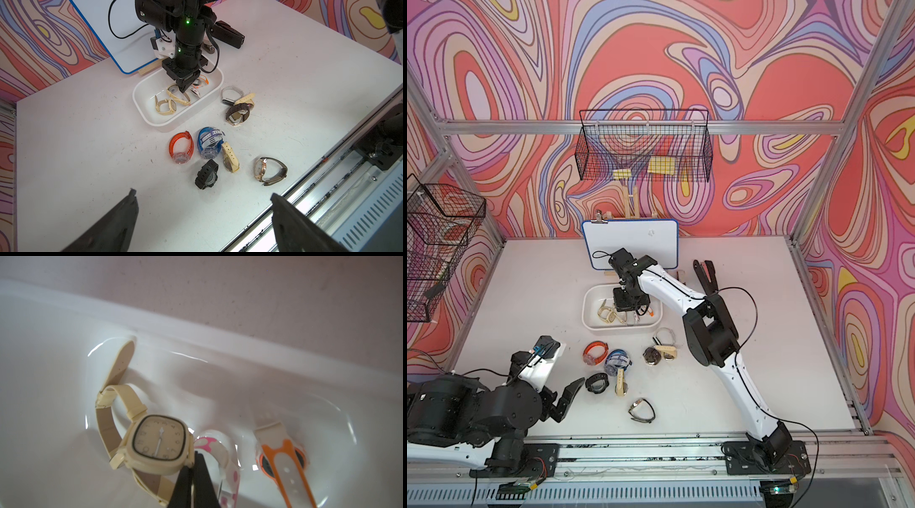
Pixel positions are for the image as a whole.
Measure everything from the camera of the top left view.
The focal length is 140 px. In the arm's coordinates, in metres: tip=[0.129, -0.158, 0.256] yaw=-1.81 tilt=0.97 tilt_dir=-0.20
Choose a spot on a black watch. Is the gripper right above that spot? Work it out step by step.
Black watch: at (207, 174)
Going straight down, the gripper lands at: (209, 205)
Offset right in the picture ≈ -0.001 m
Offset up in the picture ≈ 0.051 m
Picture right, in the arm's axes = (cos(yaw), sin(yaw)) = (cos(-1.81), sin(-1.81)) = (-0.237, -0.972)
Picture up, in the arm's axes = (-sin(yaw), cos(yaw)) = (0.972, -0.237)
Move = offset right × picture right + offset up × picture up = -0.001 × (-0.237, -0.972) + 0.051 × (0.972, -0.237) = (0.050, -0.011) m
Target = tip + move = (0.129, -0.158) + (0.050, -0.011) = (0.179, -0.169) m
Length of the move = √(0.050² + (-0.011)²) = 0.051 m
Lined up (within 0.02 m)? 0.051 ≥ 0.02, so no
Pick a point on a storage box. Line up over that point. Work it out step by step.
Storage box: at (174, 126)
Going straight down, the gripper lands at: (209, 205)
Offset right in the picture ≈ -0.090 m
Offset up in the picture ≈ 0.179 m
Picture right, in the arm's axes = (cos(yaw), sin(yaw)) = (cos(-1.81), sin(-1.81)) = (-0.237, -0.972)
Picture up, in the arm's axes = (-sin(yaw), cos(yaw)) = (0.972, -0.237)
Move = offset right × picture right + offset up × picture up = -0.090 × (-0.237, -0.972) + 0.179 × (0.972, -0.237) = (0.195, 0.045) m
Target = tip + move = (0.129, -0.158) + (0.195, 0.045) = (0.324, -0.113) m
Length of the move = √(0.195² + 0.045²) = 0.200 m
Lined up to begin with (within 0.02 m)? 0.200 ≥ 0.02, so no
